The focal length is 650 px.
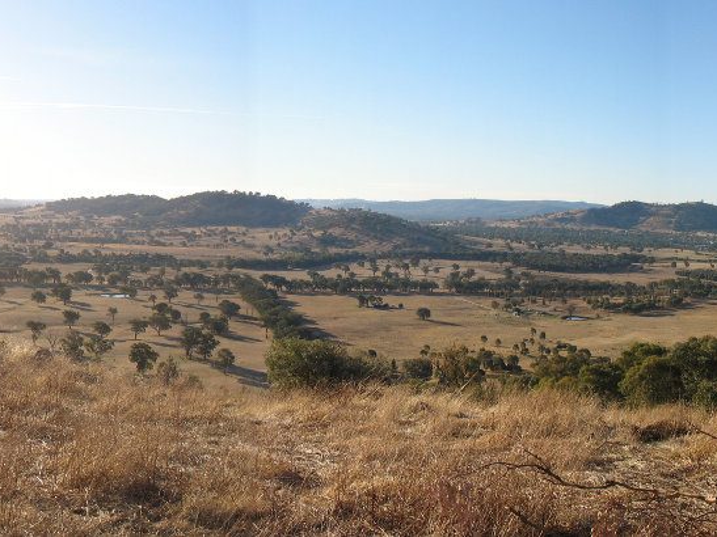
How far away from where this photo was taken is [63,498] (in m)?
4.64

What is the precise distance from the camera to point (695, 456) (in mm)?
5759

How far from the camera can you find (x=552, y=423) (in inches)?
268

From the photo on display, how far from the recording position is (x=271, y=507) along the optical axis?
4.54 meters

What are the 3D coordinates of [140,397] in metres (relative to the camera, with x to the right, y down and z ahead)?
(-2.77, 1.65, 8.30)

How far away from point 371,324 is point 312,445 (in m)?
66.3

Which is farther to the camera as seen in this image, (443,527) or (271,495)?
(271,495)

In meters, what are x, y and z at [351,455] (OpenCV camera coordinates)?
(-0.06, 1.70, 5.93)

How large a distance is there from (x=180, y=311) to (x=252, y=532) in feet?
242

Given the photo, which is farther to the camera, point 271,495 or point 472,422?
point 472,422

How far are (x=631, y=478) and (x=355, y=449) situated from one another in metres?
2.36

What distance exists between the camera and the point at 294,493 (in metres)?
4.93

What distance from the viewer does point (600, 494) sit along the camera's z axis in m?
4.52

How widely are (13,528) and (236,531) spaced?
4.53 feet

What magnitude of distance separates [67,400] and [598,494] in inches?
245

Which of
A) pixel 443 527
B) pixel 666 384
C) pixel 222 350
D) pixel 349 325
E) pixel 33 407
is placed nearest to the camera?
pixel 443 527

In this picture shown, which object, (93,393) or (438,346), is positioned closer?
(93,393)

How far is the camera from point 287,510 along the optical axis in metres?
4.53

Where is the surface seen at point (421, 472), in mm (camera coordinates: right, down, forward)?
(484, 1573, 5032)

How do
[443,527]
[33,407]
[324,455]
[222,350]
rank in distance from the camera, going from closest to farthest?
[443,527] < [324,455] < [33,407] < [222,350]

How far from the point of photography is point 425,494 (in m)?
4.43

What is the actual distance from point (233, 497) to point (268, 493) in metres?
0.28

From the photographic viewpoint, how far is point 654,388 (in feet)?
72.0
